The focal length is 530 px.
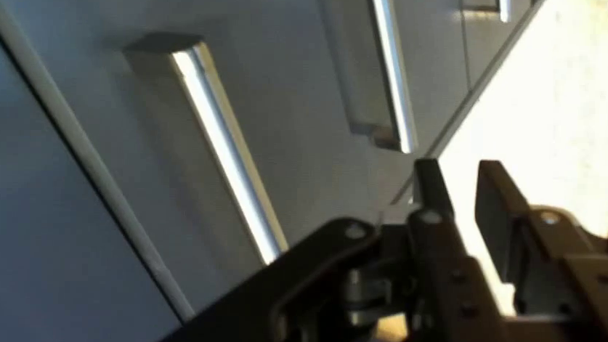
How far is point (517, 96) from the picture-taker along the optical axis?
909 mm

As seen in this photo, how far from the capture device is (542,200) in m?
1.025

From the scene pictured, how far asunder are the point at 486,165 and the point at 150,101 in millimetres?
155

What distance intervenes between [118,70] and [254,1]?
0.088 meters

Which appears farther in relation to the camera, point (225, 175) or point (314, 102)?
point (314, 102)

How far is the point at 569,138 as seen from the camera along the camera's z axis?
0.901 m

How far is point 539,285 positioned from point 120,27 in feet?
0.629

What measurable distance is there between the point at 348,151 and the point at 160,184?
16.1 centimetres

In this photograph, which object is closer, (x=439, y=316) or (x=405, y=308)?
(x=439, y=316)

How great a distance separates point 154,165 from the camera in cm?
25.6

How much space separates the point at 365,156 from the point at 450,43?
171mm

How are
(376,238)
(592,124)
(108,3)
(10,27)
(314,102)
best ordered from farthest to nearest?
1. (592,124)
2. (314,102)
3. (108,3)
4. (10,27)
5. (376,238)

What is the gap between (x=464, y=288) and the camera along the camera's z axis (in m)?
0.093

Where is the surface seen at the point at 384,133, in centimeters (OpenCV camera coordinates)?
(6.2, -2.9, 40.4)

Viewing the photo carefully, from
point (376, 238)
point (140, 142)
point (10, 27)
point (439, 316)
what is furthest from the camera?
point (140, 142)

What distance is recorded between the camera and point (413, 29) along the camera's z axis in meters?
0.431

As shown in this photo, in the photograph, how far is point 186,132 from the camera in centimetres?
26.6

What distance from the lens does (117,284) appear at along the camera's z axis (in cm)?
25.5

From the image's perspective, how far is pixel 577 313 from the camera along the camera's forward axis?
3.48 inches

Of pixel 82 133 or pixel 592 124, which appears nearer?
pixel 82 133

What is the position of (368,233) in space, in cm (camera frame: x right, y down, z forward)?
(1.5, 1.4, 11.9)

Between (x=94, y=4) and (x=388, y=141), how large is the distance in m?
0.239

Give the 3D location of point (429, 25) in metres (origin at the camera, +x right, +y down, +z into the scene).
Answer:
(0.111, -0.128, 0.454)
